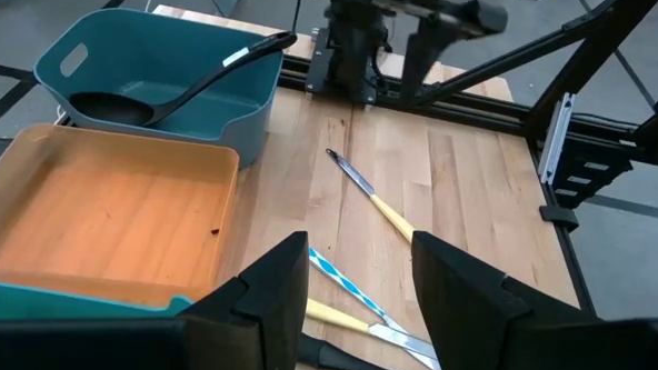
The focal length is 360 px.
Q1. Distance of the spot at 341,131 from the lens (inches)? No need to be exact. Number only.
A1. 24

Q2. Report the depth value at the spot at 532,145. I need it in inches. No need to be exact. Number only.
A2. 26

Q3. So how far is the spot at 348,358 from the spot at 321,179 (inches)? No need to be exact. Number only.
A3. 10

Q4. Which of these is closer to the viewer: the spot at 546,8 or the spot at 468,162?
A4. spot at 468,162

